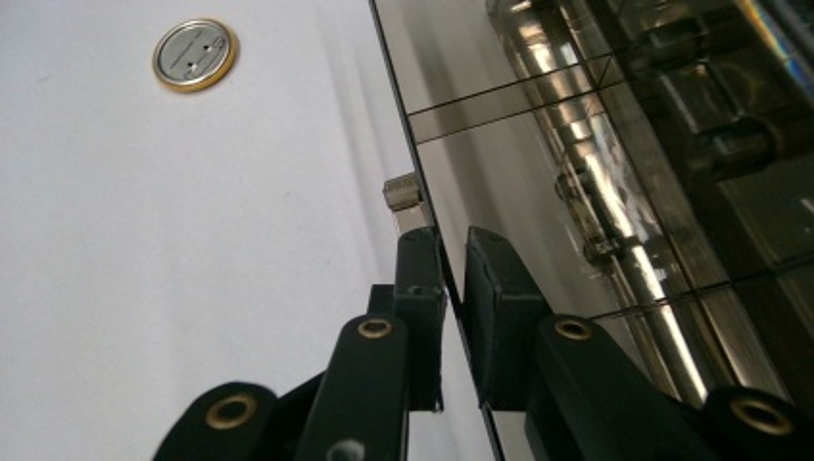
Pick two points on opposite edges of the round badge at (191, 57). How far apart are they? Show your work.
Physical size ≈ 4.2 cm
Opposite edges: (166, 83), (223, 26)
Apparent size = √((223 - 166)² + (83 - 26)²) = 81 px
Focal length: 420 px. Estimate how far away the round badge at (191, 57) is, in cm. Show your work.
Depth = focal length · physical size / apparent size = 420 · 4.2 / 81 = 21.8 cm
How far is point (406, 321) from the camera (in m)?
0.073
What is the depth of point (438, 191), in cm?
17.6
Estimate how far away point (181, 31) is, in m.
0.219
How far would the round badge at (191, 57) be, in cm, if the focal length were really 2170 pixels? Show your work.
Depth = focal length · physical size / apparent size = 2170 · 4.2 / 81 = 112.5 cm
